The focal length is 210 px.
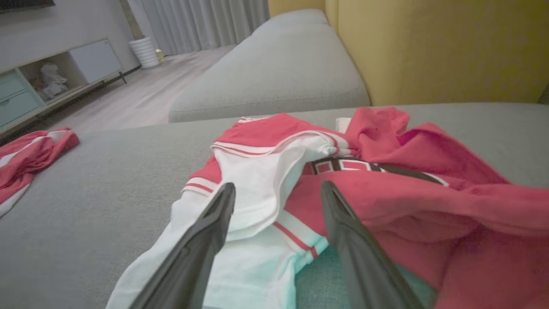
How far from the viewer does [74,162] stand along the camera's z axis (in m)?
0.34

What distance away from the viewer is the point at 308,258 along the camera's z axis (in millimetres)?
145

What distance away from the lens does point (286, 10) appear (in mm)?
2294

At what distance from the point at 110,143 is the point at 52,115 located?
2537 millimetres

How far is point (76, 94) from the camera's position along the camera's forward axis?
7.203 ft

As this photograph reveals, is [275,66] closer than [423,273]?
No

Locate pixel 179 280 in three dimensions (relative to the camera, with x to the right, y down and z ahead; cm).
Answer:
(-2.9, 3.3, 6.3)

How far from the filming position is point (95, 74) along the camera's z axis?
208.2 cm

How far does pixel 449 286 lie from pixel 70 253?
0.31m

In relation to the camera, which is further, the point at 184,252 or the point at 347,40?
the point at 347,40

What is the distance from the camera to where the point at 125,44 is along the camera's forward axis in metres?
2.83

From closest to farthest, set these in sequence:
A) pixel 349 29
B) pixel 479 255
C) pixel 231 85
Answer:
pixel 479 255, pixel 231 85, pixel 349 29

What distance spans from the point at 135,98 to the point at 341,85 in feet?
6.88

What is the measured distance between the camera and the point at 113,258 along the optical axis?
0.18 m

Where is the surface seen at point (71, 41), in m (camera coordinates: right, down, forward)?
(-2.194, -1.408, 2.153)

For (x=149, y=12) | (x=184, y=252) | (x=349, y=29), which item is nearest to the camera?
(x=184, y=252)

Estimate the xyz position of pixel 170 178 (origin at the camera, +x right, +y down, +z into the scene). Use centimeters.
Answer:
(-12.7, 0.8, 25.4)

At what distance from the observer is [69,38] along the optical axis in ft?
6.99

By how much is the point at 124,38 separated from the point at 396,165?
12.685 feet

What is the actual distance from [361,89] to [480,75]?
223 millimetres

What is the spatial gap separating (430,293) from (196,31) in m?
4.14

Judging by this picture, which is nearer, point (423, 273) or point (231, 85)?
point (423, 273)

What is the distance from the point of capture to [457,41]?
1.134 ft
